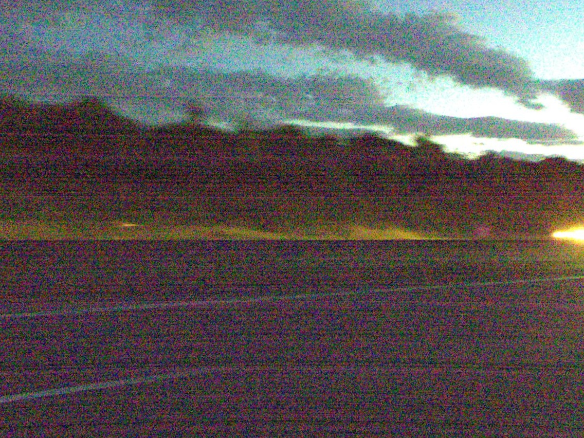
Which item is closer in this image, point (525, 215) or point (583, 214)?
point (525, 215)

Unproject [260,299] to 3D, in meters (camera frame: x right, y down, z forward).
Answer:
(-0.57, 1.41, 9.19)

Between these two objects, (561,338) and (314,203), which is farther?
(314,203)

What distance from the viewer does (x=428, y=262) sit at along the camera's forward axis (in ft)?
45.5

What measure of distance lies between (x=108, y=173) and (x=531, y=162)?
4949 cm

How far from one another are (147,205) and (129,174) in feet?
10.8

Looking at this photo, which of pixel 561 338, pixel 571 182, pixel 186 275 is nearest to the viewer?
pixel 561 338

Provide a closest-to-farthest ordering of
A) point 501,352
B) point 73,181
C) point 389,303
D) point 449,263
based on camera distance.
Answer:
point 501,352
point 389,303
point 449,263
point 73,181

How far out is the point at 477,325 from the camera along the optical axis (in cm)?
733

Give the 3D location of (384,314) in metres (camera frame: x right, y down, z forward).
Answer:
(1.46, 1.45, 7.97)

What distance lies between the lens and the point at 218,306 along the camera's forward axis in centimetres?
839

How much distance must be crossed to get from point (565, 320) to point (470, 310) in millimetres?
1412

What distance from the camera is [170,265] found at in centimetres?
1008

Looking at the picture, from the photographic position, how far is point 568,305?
30.8 feet

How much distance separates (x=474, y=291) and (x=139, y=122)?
3017cm

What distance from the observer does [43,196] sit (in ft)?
97.6

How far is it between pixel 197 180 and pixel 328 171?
1123 cm

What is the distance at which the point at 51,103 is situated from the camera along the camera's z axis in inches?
1339

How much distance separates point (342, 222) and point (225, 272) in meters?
27.7

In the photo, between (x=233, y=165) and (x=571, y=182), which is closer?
(x=233, y=165)

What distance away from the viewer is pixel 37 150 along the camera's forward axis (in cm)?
3261

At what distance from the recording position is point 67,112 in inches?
1343

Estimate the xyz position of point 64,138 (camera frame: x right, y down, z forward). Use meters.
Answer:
(-14.87, -5.04, 32.98)
